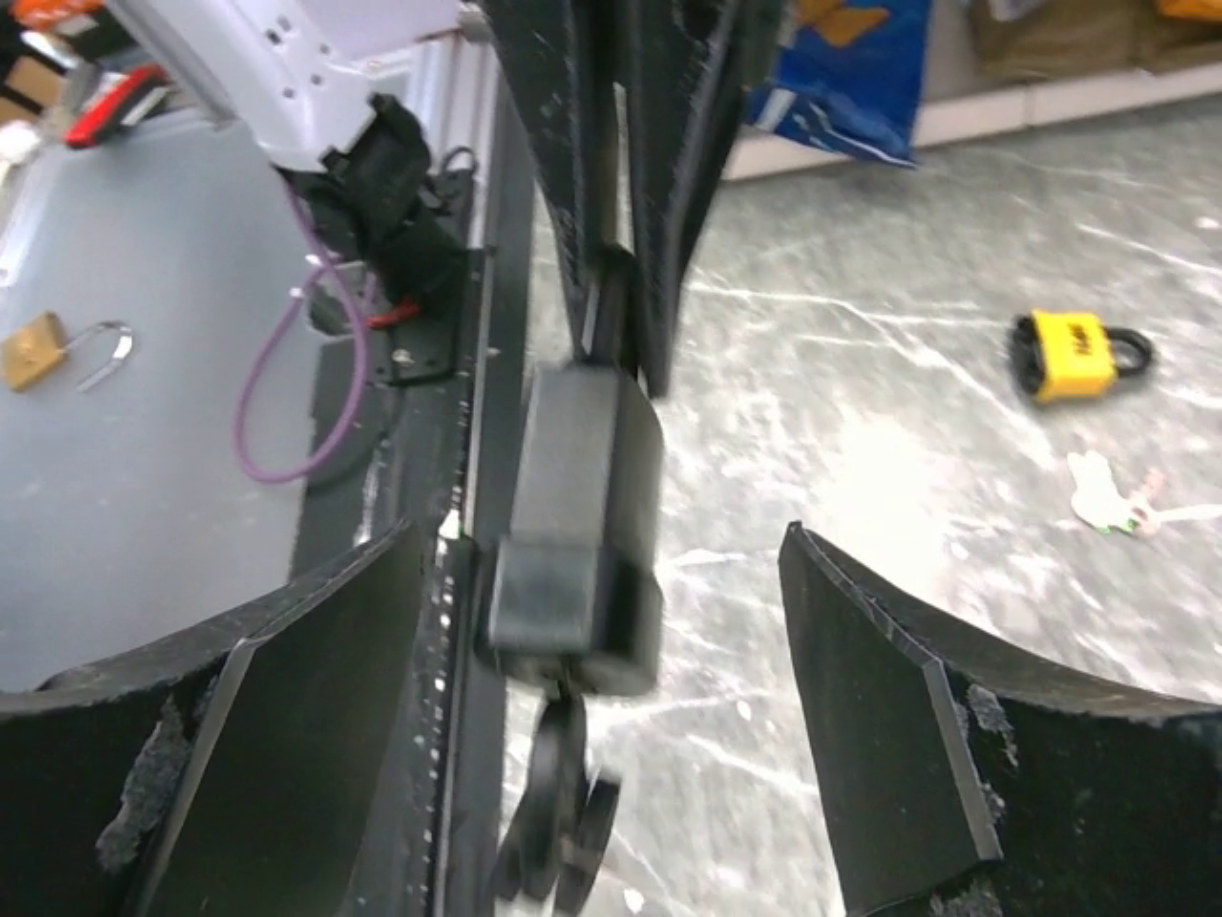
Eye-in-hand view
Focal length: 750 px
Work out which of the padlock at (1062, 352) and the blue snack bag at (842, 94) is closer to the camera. the padlock
